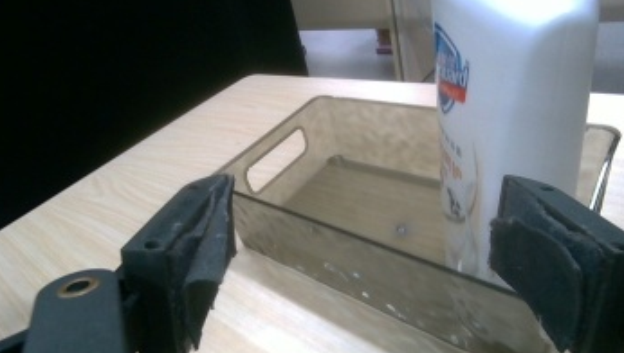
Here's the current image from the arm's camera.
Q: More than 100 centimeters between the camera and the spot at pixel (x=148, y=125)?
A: yes
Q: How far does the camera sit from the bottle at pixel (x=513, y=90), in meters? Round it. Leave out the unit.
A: 0.13
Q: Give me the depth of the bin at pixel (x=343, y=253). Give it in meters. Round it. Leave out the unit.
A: 0.25
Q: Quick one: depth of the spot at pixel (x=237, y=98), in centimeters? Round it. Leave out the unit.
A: 67
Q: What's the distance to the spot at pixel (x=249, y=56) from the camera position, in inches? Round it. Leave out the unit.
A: 63
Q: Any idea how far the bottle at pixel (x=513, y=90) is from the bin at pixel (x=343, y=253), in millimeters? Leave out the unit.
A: 149
